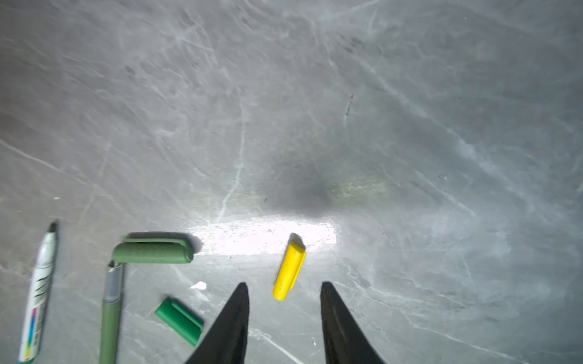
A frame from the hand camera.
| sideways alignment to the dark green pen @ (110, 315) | Left: 0.143 meters |
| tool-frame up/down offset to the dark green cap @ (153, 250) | Down: 0.026 meters |
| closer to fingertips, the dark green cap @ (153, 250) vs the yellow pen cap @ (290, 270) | The yellow pen cap |
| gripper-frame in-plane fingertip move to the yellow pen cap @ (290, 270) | Right: 0.003 meters, then down: 0.036 meters |
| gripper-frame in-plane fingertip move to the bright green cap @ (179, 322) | Left: 0.085 meters, then down: 0.082 meters |
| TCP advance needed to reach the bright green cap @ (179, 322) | 0.035 meters |
